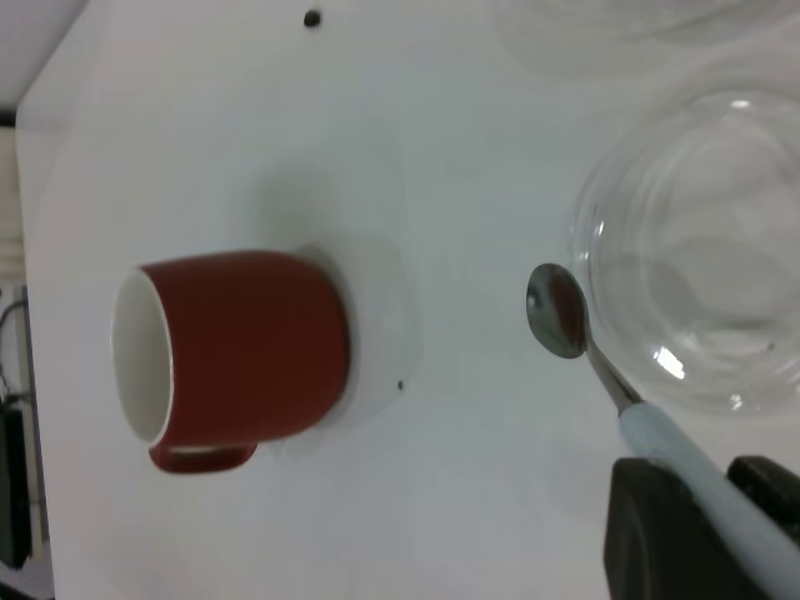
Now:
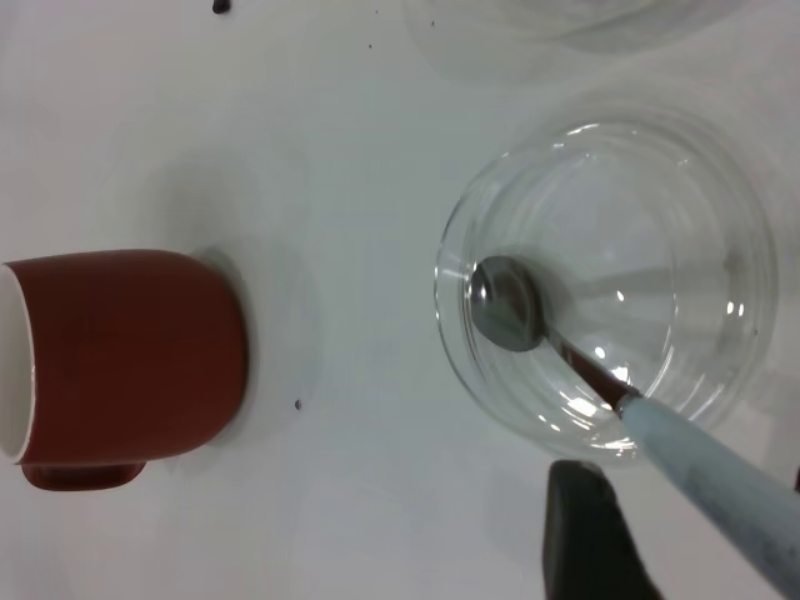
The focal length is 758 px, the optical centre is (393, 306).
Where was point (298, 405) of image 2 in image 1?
[400, 385]
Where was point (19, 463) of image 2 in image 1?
[156, 446]
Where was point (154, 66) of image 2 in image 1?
[246, 81]
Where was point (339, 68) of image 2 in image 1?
[431, 75]
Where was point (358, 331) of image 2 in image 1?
[458, 316]
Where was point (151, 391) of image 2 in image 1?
[270, 378]
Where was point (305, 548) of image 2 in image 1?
[413, 517]
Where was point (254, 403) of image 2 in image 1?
[357, 387]
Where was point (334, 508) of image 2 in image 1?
[441, 479]
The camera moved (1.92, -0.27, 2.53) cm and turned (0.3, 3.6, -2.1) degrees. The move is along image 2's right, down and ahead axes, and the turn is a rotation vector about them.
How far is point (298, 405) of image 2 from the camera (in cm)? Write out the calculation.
Same point in image 1: (400, 385)
Lens distortion: small
With the camera's turn undone = (400, 385) rotated by (-0.3, -3.6, 2.1) degrees = (349, 388)
Shift in x = 349 - 298 = 51 px
Pixels from centre = 349 - 393 = -44 px
Depth = (focal length · move right - pixels from centre · move ahead) / shift = (758 · 1.92 - (-44) · 2.53) / 51 = (1455.36 - (-111.32)) / 51 = 1566.68 / 51 = 30.7 cm
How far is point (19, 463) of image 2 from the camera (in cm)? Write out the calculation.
Same point in image 1: (156, 446)
Lens distortion: small
With the camera's turn undone = (156, 446) rotated by (-0.3, -3.6, 2.1) degrees = (97, 443)
Shift in x = 97 - 19 = 78 px
Pixels from centre = 97 - 393 = -296 px
Depth = (focal length · move right - pixels from centre · move ahead) / shift = (758 · 1.92 - (-296) · 2.53) / 78 = (1455.36 - (-748.88)) / 78 = 2204.24 / 78 = 28.3 cm
